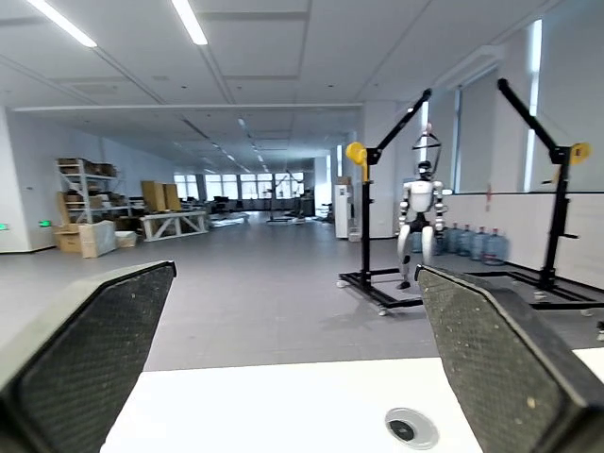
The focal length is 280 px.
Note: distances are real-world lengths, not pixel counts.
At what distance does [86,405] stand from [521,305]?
0.296ft

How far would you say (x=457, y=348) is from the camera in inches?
2.88

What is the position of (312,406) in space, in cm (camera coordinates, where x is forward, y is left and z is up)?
(36.0, -1.4, -19.9)

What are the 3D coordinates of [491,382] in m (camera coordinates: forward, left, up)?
(0.061, -0.040, -0.029)

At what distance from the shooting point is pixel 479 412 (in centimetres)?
6.3

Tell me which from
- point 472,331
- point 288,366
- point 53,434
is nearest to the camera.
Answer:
point 53,434

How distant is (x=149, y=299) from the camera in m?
0.082

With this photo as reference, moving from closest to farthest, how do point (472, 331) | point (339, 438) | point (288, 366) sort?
1. point (472, 331)
2. point (339, 438)
3. point (288, 366)

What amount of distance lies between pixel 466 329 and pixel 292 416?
335 millimetres

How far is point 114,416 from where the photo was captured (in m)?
0.067

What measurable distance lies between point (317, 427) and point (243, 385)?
128 millimetres

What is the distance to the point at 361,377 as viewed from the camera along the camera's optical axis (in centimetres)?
41.2

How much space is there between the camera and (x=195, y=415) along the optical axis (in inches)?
13.86

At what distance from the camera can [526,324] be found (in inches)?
2.19

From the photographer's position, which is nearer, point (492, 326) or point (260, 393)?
point (492, 326)

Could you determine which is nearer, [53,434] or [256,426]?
[53,434]

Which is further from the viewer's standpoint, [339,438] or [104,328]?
[339,438]

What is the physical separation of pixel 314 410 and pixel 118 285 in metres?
0.349

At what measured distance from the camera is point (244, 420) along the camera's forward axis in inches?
13.41

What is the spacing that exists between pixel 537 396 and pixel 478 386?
0.018 m

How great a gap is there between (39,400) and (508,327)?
8.3 centimetres

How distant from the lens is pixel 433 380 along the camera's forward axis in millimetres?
399

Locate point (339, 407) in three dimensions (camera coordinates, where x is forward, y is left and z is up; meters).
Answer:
(0.356, -0.046, -0.198)
